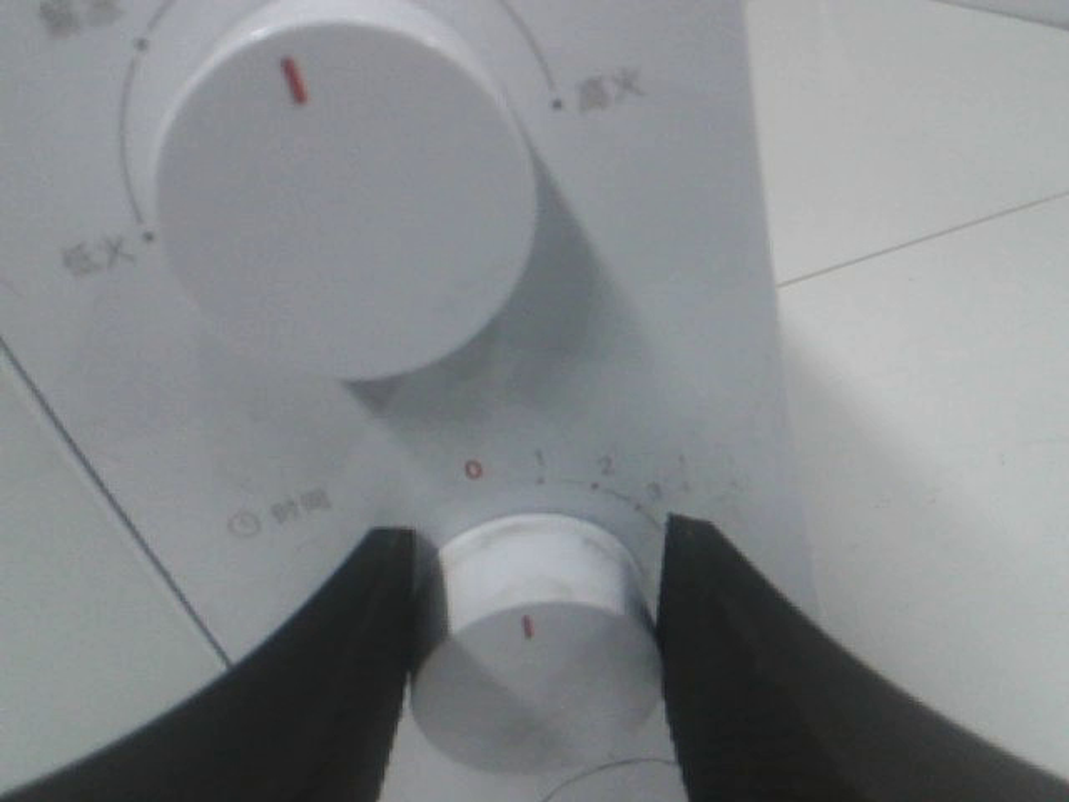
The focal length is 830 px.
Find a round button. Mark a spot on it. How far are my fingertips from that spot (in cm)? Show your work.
Where the fingertips would meet: at (536, 585), depth ≈ 12.0 cm
Round button: at (346, 192), depth ≈ 7.9 cm
Forward = object depth − fingertip depth = 7.9 − 12.0 = -4.1 cm
Right of the fingertips ≈ -1.8 cm
Down from the fingertips ≈ -4.8 cm
Distance = √(forward² + right² + down²) = √((-4.1)² + (-1.8)² + (-4.8)²) = 6.6 cm
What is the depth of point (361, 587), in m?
0.096
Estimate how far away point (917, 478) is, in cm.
27.6
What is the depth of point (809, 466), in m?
0.294
